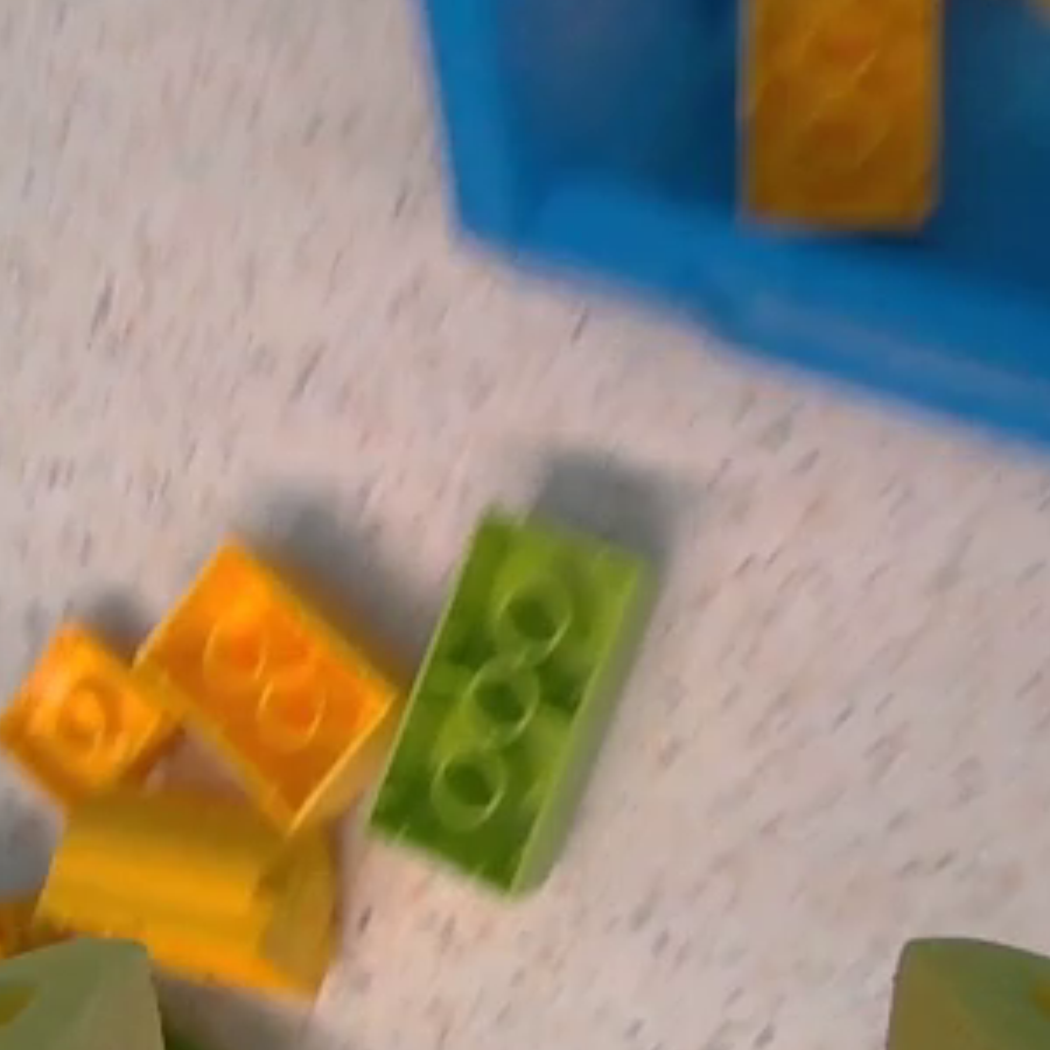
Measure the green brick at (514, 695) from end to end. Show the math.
Physical size ~ 6.4 cm
Opposite edges: (450, 867), (577, 529)
Size in the image = sqrt((577 - 450)**2 + (867 - 529)**2) = 361 px
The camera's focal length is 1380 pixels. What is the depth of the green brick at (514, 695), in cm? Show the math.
Distance from the camera = focal length * physical size / size in the image = 1380 * 6.4 / 361 = 24.5 cm
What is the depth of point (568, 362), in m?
0.272
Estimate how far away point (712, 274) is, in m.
0.208
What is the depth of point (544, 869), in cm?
25.2
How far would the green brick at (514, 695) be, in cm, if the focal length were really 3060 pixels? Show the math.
Distance from the camera = focal length * physical size / size in the image = 3060 * 6.4 / 361 = 54.2 cm
